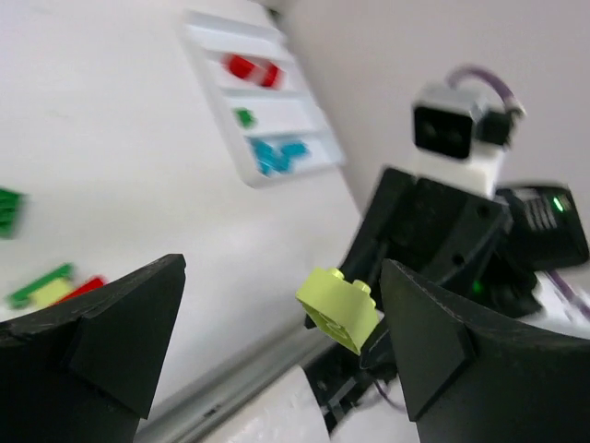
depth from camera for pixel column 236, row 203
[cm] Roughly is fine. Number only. 61
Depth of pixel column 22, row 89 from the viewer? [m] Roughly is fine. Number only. 0.45
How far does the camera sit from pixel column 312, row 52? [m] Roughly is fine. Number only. 0.89
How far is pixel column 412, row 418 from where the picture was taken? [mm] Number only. 109
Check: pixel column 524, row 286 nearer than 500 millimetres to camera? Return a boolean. True
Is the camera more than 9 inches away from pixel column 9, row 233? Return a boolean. True
